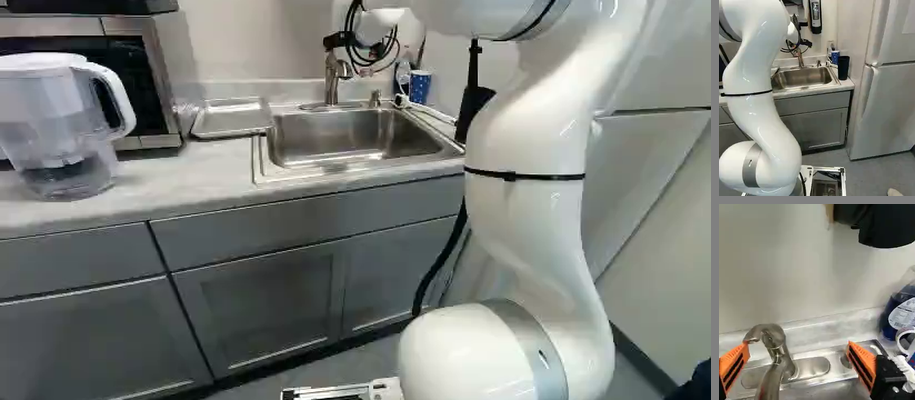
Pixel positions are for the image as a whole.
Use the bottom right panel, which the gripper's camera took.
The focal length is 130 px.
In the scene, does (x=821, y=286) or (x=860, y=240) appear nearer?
(x=860, y=240)

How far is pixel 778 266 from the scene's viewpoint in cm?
26.8

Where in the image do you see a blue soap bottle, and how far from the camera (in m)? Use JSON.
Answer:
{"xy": [910, 302], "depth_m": 0.330}

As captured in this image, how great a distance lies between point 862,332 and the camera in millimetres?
448

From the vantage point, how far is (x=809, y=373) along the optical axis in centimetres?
34.0

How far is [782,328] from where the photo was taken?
361 millimetres

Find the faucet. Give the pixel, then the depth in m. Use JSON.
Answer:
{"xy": [773, 368], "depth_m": 0.189}

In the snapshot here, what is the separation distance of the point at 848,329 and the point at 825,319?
0.089 m

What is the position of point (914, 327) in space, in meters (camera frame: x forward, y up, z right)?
(0.326, -0.061, 0.225)

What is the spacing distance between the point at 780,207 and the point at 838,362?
39.5cm

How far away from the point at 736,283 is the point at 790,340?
231 millimetres

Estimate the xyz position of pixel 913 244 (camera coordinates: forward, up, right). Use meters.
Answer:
(0.324, 0.126, 0.209)

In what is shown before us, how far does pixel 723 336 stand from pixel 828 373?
1.065 ft

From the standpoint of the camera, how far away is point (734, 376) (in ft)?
0.405

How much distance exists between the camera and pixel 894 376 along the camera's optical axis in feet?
0.372

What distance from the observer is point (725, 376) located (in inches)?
4.12

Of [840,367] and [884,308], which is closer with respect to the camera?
[840,367]

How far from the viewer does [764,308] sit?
0.320 meters

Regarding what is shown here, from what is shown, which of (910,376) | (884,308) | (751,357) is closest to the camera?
(910,376)
